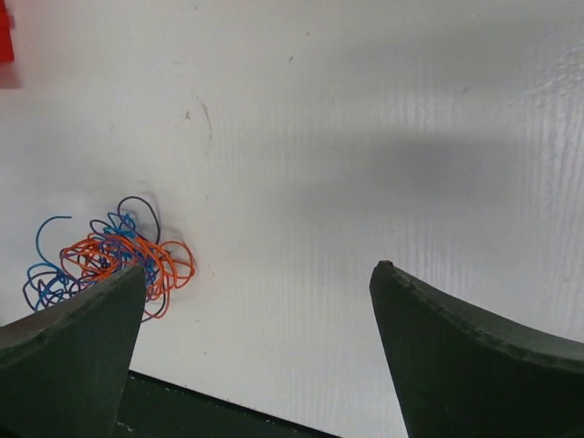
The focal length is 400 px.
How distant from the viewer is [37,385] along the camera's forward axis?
0.074 metres

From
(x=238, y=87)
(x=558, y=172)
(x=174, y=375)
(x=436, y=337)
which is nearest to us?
(x=436, y=337)

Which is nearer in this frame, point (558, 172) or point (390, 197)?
point (558, 172)

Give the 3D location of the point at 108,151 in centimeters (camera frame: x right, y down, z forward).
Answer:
(-15.4, -5.7, 31.7)

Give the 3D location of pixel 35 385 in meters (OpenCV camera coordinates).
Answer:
(-0.050, 0.033, 0.073)

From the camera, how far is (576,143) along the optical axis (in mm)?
195

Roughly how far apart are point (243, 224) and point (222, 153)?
0.052 meters

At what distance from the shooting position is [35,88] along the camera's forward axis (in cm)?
33.5

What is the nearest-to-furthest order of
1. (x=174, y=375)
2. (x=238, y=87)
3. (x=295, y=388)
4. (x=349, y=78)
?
(x=349, y=78) → (x=238, y=87) → (x=295, y=388) → (x=174, y=375)

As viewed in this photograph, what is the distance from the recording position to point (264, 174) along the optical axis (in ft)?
0.866

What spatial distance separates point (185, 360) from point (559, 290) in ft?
0.907

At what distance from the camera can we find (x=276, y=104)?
24.9 cm

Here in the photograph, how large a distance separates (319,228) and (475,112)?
0.108 metres

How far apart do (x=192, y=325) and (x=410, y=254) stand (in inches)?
7.37

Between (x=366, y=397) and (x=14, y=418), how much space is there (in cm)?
24.6

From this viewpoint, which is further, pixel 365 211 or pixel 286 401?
pixel 286 401

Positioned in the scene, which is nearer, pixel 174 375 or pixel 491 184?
pixel 491 184

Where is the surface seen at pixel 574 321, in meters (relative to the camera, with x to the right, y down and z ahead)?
(0.145, 0.053, 0.214)

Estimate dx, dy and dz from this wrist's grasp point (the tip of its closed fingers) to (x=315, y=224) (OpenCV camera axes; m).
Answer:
(0.028, -0.013, 0.109)

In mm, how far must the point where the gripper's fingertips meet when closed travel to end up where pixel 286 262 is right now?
125

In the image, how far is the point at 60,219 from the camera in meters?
0.363

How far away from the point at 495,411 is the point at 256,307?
0.229 m

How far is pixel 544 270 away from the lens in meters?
0.213

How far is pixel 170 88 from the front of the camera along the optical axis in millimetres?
278

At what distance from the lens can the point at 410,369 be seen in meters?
0.115

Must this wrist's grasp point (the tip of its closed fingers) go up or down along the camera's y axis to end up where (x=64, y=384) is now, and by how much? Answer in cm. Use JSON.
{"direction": "down", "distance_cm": 2.1}

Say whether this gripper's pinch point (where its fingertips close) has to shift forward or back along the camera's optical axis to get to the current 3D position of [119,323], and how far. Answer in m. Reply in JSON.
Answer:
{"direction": "back", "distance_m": 0.032}
